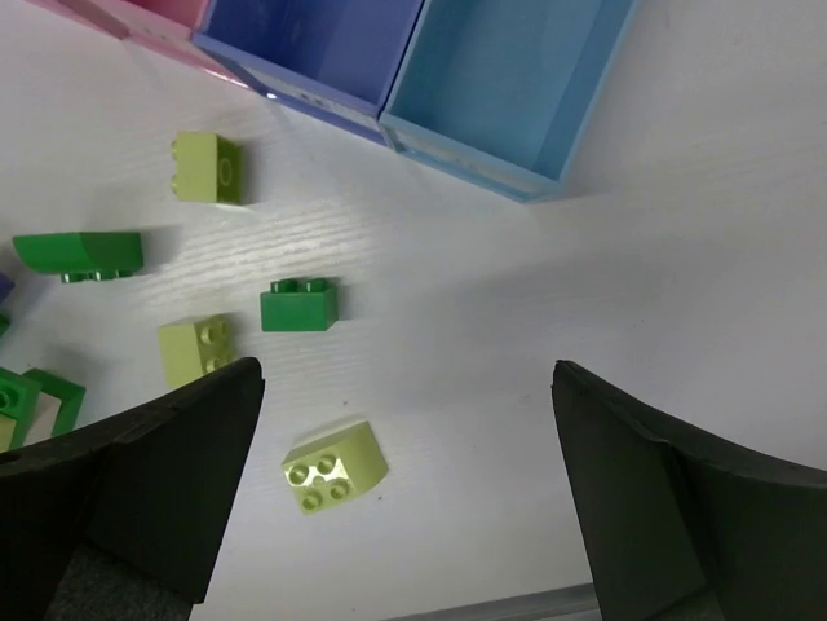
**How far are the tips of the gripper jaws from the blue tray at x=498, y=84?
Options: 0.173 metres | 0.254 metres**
0.173 metres

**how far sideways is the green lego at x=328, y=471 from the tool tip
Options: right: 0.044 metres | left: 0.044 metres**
left: 0.044 metres

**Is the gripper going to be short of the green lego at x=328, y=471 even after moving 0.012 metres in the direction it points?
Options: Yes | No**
Yes

